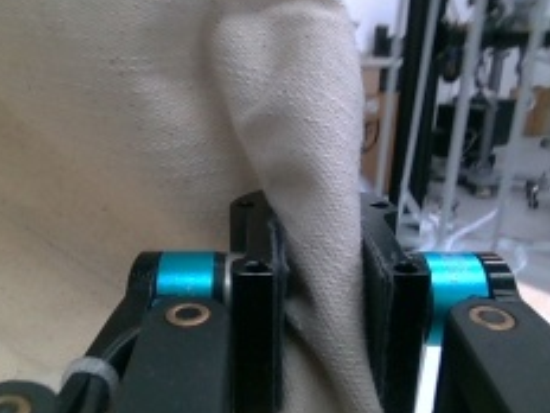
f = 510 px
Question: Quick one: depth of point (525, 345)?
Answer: Point (525, 345) sits about 65 mm away.

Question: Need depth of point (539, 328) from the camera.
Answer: It's roughly 69 mm from the lens.

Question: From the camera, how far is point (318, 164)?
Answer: Maybe 91 mm.

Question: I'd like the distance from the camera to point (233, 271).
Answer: It's about 78 mm away.

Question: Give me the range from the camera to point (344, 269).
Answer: Its depth is about 86 mm.

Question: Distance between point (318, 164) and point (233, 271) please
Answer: About 25 mm apart.

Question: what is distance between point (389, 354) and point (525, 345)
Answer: I get 22 mm.

